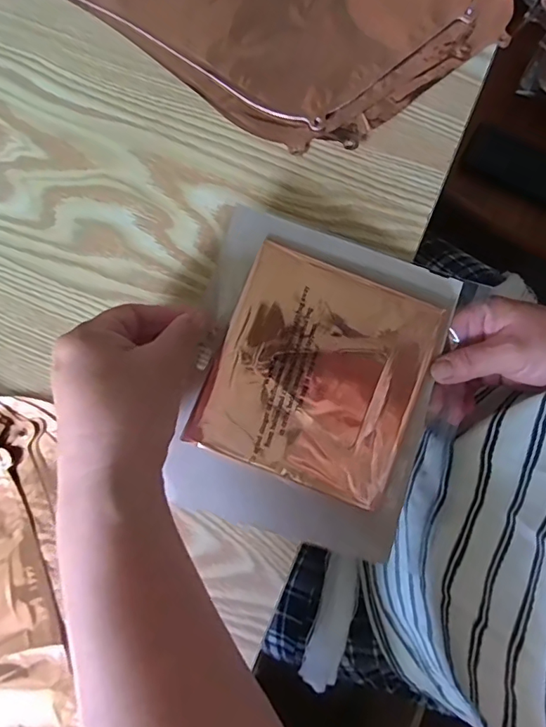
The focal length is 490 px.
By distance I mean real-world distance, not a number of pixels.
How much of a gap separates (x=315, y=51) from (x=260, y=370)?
249 mm

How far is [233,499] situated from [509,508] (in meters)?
0.169

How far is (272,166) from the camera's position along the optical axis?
0.347 m

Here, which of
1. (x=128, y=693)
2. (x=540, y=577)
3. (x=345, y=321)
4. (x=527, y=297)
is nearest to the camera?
(x=128, y=693)

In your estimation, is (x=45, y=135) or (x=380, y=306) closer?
(x=380, y=306)

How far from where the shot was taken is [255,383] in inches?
12.38

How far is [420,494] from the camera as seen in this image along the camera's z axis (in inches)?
14.14

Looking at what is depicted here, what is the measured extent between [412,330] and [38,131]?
31.4cm

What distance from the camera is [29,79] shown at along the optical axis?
0.374m

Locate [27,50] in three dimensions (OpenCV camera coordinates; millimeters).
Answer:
(-191, -247, 376)

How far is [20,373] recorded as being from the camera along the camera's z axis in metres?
0.355

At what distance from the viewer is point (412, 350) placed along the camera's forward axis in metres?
0.317

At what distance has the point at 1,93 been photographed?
374 millimetres

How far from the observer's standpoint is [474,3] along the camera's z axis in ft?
1.116

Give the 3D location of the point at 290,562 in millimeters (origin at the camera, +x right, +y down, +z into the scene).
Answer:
(13, 123, 327)

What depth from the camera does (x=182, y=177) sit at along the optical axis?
35.4cm

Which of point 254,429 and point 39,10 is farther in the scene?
point 39,10

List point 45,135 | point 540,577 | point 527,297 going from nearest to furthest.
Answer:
point 540,577
point 45,135
point 527,297

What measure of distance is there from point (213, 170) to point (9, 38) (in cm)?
20.1

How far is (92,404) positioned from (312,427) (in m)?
0.132

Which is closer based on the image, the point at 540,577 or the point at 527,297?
the point at 540,577

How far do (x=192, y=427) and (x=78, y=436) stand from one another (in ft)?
0.282

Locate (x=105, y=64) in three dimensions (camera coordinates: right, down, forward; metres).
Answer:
(-0.130, -0.234, 0.369)
